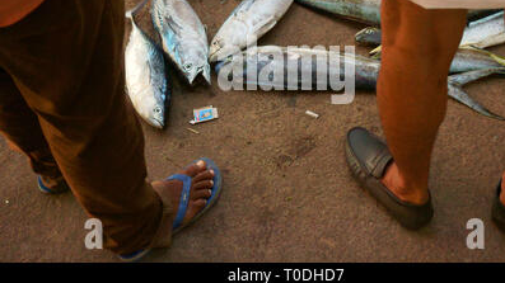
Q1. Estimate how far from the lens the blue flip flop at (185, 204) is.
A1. The camera is 5.2 ft from the blue flip flop at (185, 204).

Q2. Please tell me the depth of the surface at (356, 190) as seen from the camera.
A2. Roughly 5.3 ft.

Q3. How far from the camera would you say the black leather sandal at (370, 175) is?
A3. Around 5.2 ft.

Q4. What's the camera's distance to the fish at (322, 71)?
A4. Approximately 6.1 ft.

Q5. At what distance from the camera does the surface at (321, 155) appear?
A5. That's 5.6 ft.

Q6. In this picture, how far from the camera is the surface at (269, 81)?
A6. Approximately 6.0 ft.

